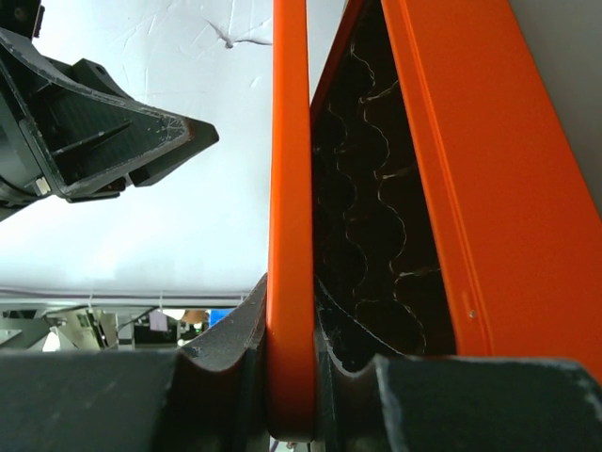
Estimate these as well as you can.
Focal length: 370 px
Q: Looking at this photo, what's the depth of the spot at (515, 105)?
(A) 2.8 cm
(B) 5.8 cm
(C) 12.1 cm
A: C
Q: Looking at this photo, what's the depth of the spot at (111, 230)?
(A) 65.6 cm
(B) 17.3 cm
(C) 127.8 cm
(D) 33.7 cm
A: A
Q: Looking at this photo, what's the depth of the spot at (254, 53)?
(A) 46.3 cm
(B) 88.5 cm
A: A
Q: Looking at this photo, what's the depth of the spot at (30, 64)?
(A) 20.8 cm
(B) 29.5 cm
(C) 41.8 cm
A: A
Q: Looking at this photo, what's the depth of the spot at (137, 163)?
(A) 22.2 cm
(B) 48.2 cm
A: A
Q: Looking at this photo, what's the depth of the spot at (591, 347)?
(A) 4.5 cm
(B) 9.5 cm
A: B
